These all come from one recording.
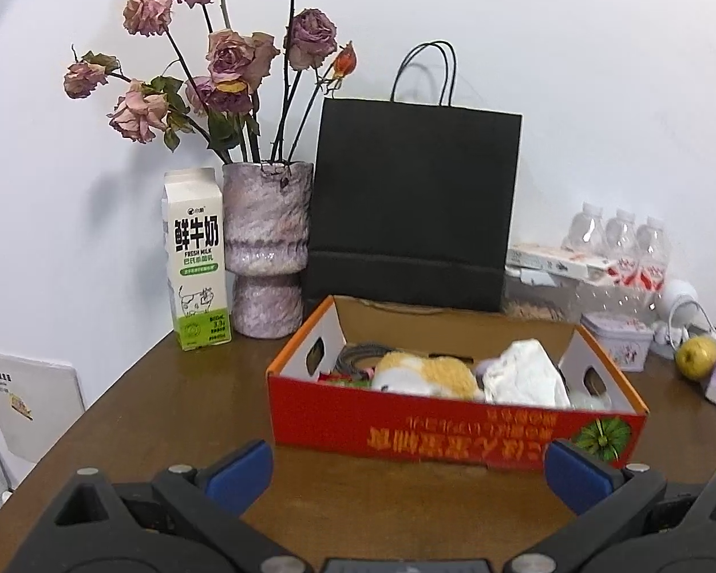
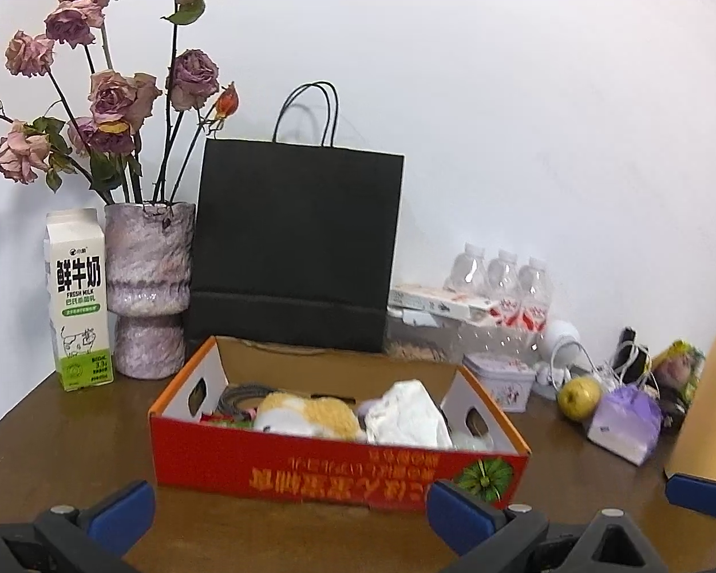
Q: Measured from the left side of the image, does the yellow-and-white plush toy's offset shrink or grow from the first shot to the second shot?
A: shrink
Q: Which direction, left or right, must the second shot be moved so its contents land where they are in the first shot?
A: right
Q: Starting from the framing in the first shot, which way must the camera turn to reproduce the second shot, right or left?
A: right
